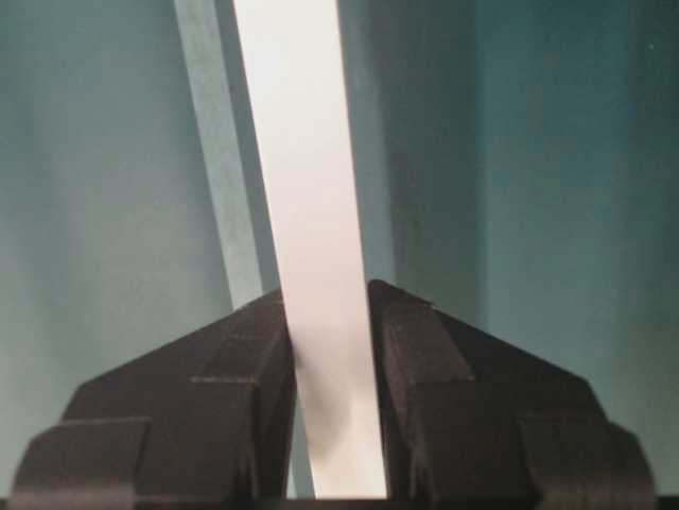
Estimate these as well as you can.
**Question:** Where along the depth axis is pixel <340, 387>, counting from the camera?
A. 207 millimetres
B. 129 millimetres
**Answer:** B

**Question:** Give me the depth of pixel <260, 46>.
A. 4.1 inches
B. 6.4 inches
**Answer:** A

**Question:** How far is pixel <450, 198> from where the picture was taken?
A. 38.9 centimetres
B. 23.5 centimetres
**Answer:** B

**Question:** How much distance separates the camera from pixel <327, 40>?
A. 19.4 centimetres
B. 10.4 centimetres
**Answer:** B

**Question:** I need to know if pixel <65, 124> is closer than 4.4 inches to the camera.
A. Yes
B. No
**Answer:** B

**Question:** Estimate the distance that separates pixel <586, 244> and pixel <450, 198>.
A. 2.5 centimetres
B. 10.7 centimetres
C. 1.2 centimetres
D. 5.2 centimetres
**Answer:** D

